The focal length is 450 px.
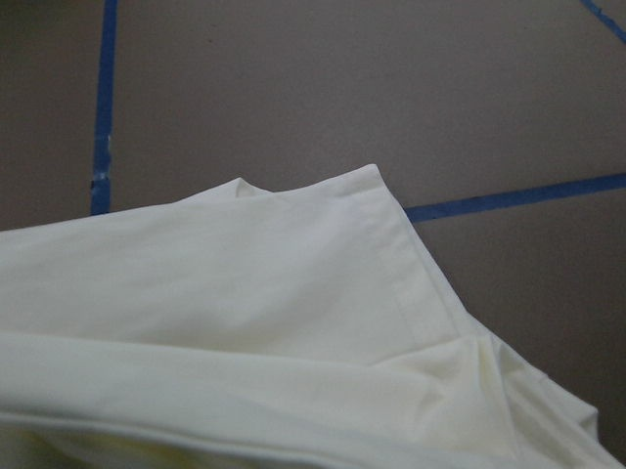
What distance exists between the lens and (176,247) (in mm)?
222

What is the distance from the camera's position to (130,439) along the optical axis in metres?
0.196

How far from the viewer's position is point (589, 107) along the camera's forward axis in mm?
309

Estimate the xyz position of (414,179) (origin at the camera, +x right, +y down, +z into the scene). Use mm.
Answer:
(58, -31, 263)

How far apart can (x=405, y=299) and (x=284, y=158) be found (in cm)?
11.2

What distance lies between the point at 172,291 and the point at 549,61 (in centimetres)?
31.8

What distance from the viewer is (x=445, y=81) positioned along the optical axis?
1.051 feet

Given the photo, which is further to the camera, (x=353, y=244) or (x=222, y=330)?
(x=353, y=244)

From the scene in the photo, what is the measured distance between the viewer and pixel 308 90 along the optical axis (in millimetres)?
309

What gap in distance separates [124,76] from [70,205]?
11.6 centimetres

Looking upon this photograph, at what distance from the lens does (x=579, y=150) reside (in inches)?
11.15

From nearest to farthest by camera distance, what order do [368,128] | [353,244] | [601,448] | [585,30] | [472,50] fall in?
[601,448]
[353,244]
[368,128]
[472,50]
[585,30]

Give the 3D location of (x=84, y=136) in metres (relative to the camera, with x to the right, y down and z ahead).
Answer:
(-0.139, -0.059, 0.273)

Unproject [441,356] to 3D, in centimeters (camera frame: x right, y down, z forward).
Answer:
(5.5, 5.4, 19.7)

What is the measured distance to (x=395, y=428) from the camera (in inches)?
7.08

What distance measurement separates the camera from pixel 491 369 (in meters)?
0.191

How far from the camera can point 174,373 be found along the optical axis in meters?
0.211

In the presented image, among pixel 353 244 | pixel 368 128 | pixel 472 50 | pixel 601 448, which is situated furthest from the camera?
pixel 472 50

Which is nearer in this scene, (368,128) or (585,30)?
(368,128)

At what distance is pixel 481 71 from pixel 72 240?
29.0cm

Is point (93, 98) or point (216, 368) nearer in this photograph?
point (216, 368)

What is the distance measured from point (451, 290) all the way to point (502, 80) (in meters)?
0.187

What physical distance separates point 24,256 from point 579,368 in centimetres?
26.0
